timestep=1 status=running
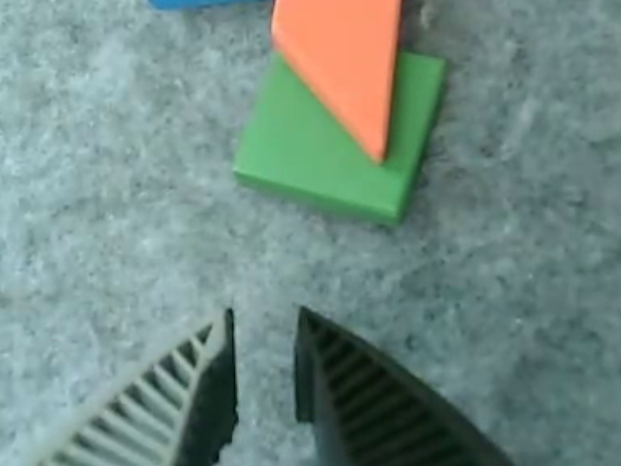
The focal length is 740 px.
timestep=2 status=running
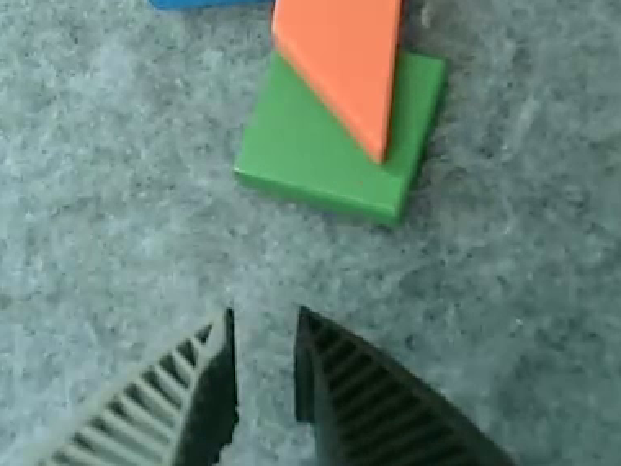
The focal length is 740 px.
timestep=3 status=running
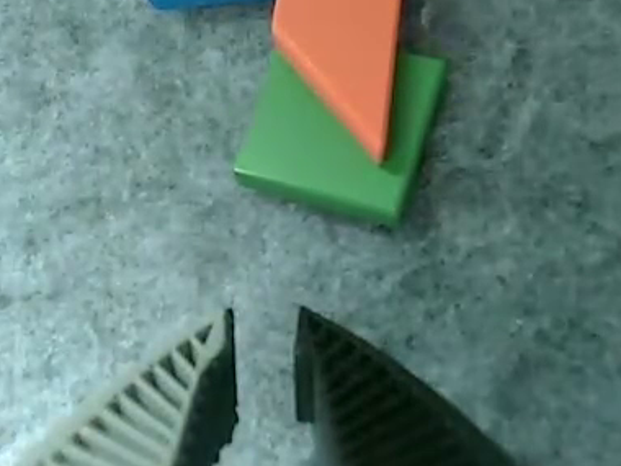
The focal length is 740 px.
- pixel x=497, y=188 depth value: 137 millimeters
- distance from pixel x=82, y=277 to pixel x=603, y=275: 98 millimeters
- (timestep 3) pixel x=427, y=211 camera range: 141 millimeters
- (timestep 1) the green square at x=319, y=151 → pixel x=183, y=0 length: 46 millimeters
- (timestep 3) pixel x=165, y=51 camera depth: 148 millimeters
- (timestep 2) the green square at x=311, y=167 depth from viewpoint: 138 millimeters
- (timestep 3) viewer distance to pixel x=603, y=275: 135 millimeters
